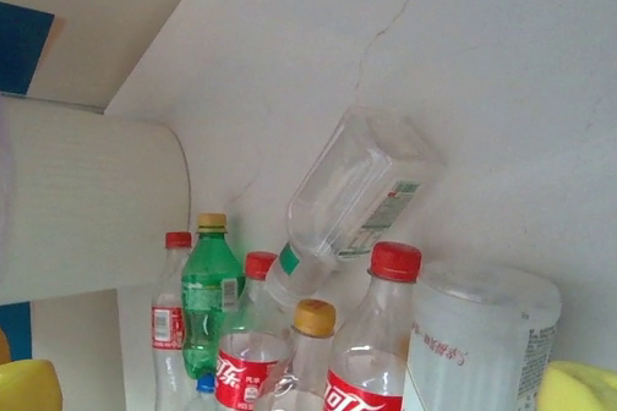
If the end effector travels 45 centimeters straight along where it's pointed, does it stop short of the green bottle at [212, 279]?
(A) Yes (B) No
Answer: B
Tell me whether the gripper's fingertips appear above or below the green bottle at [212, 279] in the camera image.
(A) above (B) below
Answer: B
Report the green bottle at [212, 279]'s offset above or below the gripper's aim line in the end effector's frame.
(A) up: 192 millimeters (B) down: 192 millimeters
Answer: B
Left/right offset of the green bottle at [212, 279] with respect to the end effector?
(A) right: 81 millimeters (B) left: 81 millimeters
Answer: B
